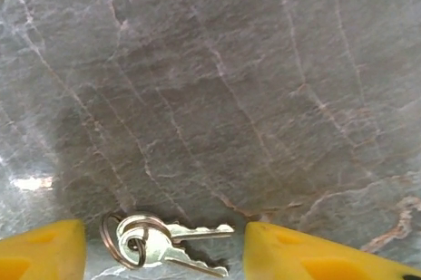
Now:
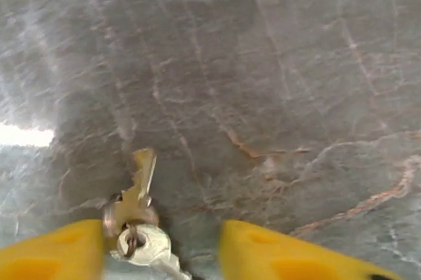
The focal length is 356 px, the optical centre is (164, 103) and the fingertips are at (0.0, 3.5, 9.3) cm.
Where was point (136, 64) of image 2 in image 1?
[126, 149]
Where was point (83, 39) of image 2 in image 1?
[76, 134]
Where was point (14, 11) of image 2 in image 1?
[15, 119]
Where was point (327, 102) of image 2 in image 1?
[309, 159]
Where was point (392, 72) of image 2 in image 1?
[366, 124]
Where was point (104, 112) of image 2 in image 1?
[106, 193]
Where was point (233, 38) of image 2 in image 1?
[208, 115]
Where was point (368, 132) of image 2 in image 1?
[355, 181]
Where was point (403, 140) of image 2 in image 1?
[392, 185]
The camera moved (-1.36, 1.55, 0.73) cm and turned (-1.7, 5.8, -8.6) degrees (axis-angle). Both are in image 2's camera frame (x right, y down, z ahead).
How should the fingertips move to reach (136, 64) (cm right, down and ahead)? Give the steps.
In image 1: (126, 149)
Lens distortion: small
Corrected for the turn = (126, 149) rotated by (1.7, -5.8, 8.6) degrees = (84, 130)
Disparity in y = 130 - 64 = 66 px
Pixels from centre = 130 - 103 = 27 px
Depth = (focal length × move down - pixels from centre × move ahead) / disparity = (356 × 1.55 - 27 × 0.73) / 66 = (551.8 - 19.71) / 66 = 532.09 / 66 = 8.1 cm
Right of the camera = (x - centre x) × depth / focal length = (136 - 164) × 8.1 / 356 = -0.6 cm
Down from the camera = (y - centre y) × depth / focal length = (64 - 103) × 8.1 / 356 = -0.9 cm
From the fingertips = (right, down, depth) - fingertips = (-0.6, -0.9, 8.1) - (0.0, 3.5, 9.3) = (-0.6, -4.4, -1.2) cm
Between the fingers? no
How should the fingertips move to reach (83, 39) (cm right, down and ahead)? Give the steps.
In image 1: (76, 134)
Lens distortion: small
Corrected for the turn = (76, 134) rotated by (1.7, -5.8, 8.6) degrees = (34, 108)
Disparity in y = 108 - 39 = 69 px
Pixels from centre = 108 - 103 = 5 px
Depth = (focal length × move down - pixels from centre × move ahead) / disparity = (356 × 1.55 - 5 × 0.73) / 69 = (551.8 - 3.65) / 69 = 548.15 / 69 = 7.9 cm
Right of the camera = (x - centre x) × depth / focal length = (83 - 164) × 7.9 / 356 = -1.8 cm
Down from the camera = (y - centre y) × depth / focal length = (39 - 103) × 7.9 / 356 = -1.4 cm
From the fingertips = (right, down, depth) - fingertips = (-1.8, -1.4, 7.9) - (0.0, 3.5, 9.3) = (-1.8, -4.9, -1.4) cm
Between the fingers? no
